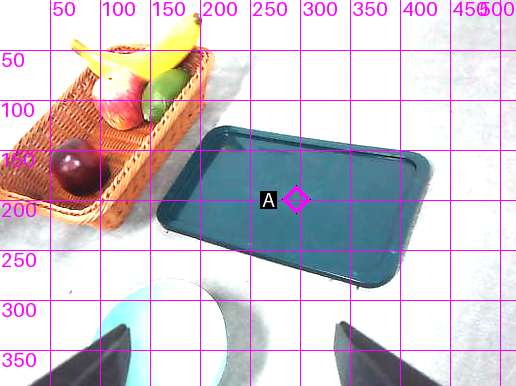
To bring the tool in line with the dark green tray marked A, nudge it right.
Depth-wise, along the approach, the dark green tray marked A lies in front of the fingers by 34.1 cm.
